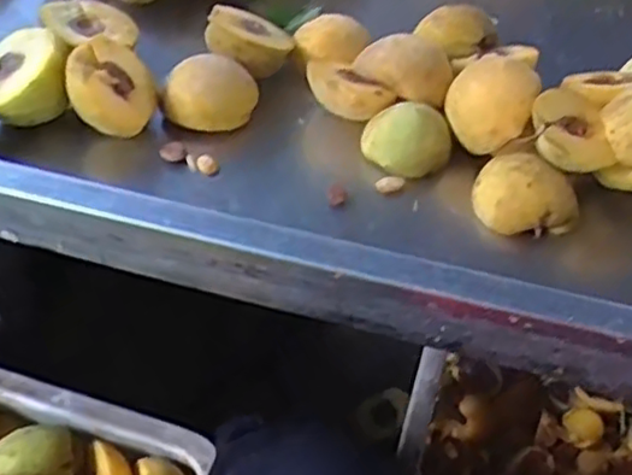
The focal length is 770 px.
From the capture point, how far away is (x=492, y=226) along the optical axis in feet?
1.608

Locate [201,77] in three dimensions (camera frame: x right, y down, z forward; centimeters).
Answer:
(-7.8, -10.9, 52.6)

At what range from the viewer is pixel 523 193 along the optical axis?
0.478 meters

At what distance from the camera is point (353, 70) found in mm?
562

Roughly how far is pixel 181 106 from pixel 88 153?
69 millimetres

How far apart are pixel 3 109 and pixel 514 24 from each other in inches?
20.94

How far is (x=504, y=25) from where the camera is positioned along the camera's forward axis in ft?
2.669

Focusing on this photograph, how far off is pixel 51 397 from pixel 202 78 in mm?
241

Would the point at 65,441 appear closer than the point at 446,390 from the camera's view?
Yes

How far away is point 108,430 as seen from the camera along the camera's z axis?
1.720 feet

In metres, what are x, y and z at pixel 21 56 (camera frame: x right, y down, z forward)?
(-0.196, -0.121, 0.521)

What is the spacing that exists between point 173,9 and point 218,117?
0.191m

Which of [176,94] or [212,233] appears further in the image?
[176,94]

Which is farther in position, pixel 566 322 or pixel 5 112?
pixel 5 112

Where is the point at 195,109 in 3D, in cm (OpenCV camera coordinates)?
(-8.1, -8.7, 52.4)

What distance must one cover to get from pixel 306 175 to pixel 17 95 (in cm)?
19.0

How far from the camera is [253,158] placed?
20.73 inches

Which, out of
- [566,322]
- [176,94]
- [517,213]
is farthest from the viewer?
[176,94]

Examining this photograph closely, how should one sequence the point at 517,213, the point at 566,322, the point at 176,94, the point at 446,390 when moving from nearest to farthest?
1. the point at 566,322
2. the point at 517,213
3. the point at 176,94
4. the point at 446,390

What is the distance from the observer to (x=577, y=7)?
0.797 m

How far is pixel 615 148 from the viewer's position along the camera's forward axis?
0.492 metres

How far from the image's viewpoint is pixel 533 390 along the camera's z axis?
2.059 feet

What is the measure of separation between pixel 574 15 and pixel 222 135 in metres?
0.456
